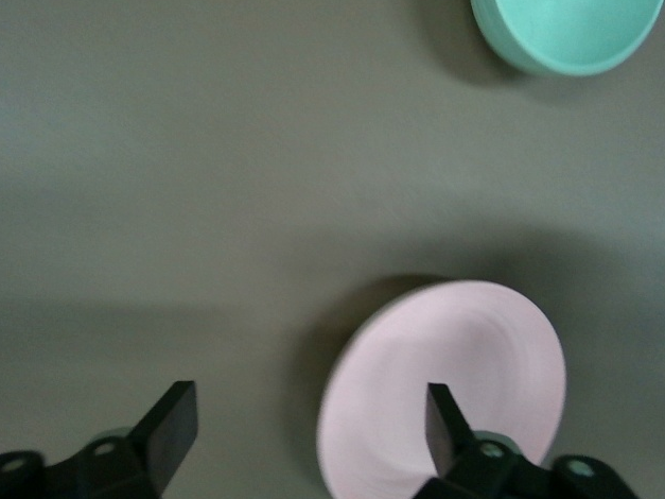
Depth to the spot at pixel [185, 210], please.
Approximately 260 mm
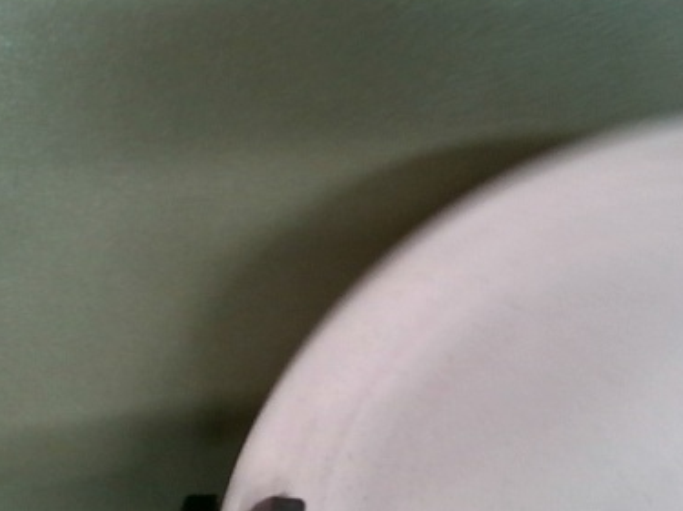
Depth to the spot at pixel [356, 339], please.
Approximately 137 mm
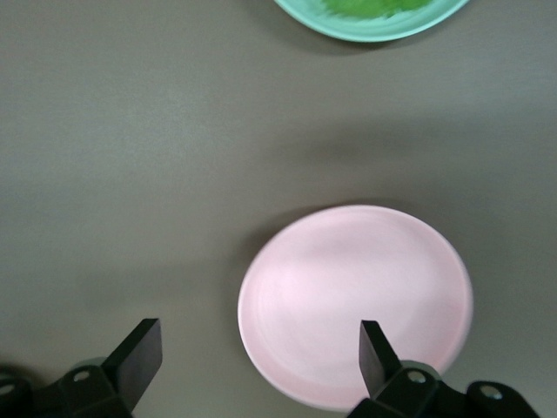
Depth to the spot at pixel [353, 36], please.
Approximately 255 mm
